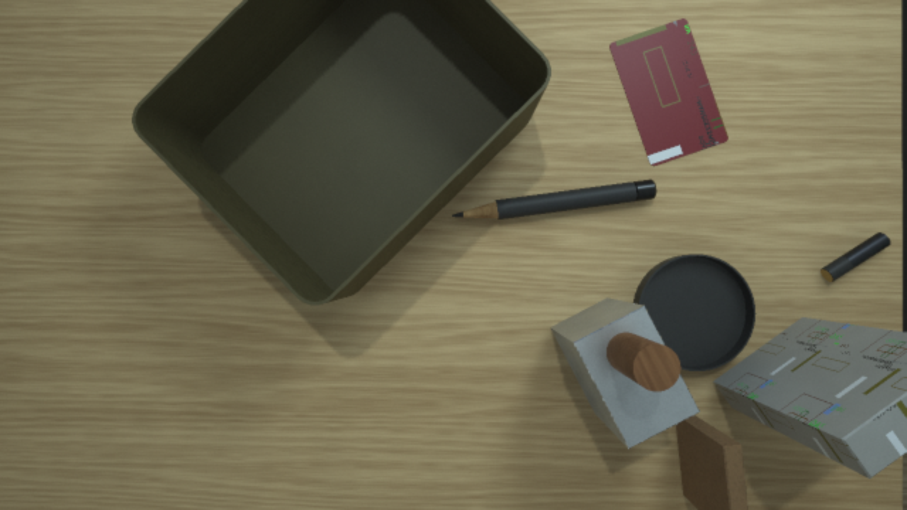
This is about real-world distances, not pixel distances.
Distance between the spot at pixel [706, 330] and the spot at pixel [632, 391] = 10cm
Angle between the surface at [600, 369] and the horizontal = 1 deg
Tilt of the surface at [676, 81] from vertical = 90 deg
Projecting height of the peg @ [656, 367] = 5cm
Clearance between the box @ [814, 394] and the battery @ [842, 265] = 3cm
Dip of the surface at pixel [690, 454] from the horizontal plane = 90 deg
